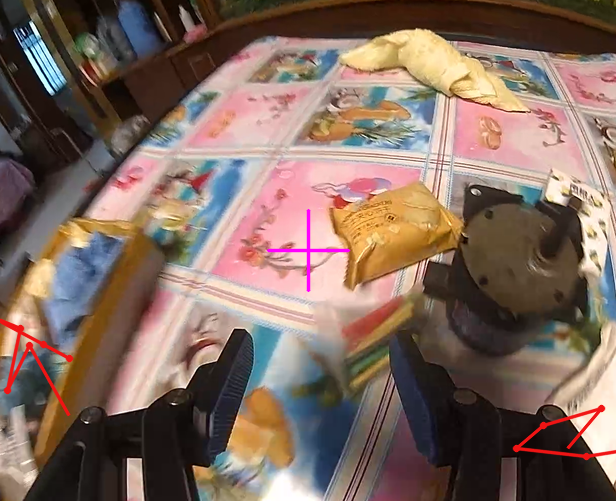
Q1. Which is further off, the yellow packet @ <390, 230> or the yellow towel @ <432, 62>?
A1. the yellow towel

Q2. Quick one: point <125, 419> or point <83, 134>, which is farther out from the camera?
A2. point <83, 134>

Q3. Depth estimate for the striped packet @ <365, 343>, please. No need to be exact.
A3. 0.14 meters

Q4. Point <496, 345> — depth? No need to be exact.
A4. 0.12 meters

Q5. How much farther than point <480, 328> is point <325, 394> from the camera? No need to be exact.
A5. 0.03 meters

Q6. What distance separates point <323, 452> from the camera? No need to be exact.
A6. 0.13 meters

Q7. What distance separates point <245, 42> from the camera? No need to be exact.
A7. 1.12 meters

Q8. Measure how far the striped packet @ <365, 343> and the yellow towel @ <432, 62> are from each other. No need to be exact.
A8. 0.28 meters

